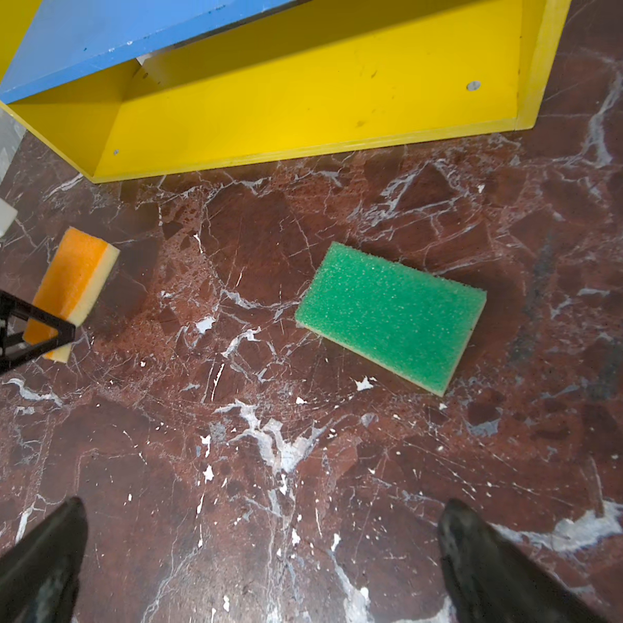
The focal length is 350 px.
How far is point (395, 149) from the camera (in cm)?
31.2
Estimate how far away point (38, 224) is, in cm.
53.9
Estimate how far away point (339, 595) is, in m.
0.22
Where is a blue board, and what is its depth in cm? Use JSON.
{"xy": [85, 35], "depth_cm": 32.7}
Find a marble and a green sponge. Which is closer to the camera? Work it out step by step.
Marble: at (262, 465), depth ≈ 27.2 cm
Green sponge: at (393, 312), depth ≈ 24.5 cm
Comparison: 24.5 < 27.2
Closer: green sponge
